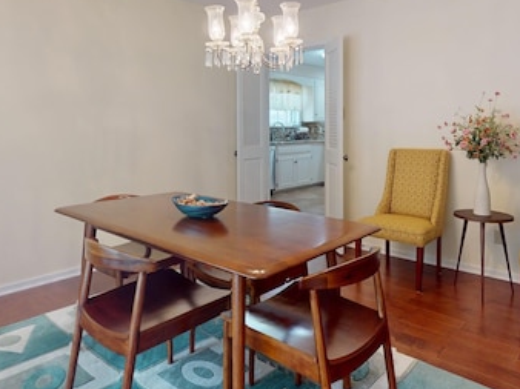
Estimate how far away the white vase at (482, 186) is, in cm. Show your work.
Endpoints: (486, 162), (480, 216)
True span ~ 38.0 cm
Apparent span = sqrt((486 - 480)**2 + (216 - 162)**2) = 54 px
Focal length ~ 430 px
Depth = focal length * true span / apparent span = 430 * 38.0 / 54 = 302.6 cm
